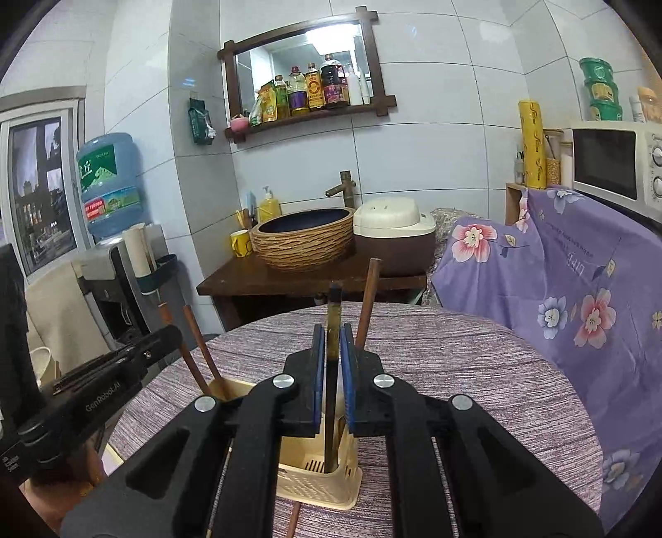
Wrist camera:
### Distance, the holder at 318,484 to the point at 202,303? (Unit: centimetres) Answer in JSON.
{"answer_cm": 98.3}

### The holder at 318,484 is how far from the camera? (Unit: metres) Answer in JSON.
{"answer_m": 0.138}

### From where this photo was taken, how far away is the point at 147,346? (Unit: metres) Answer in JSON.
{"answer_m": 0.128}

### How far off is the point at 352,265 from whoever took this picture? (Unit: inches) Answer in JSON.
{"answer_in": 31.9}

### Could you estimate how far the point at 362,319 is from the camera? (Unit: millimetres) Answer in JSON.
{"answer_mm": 171}

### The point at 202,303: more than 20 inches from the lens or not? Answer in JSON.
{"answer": true}

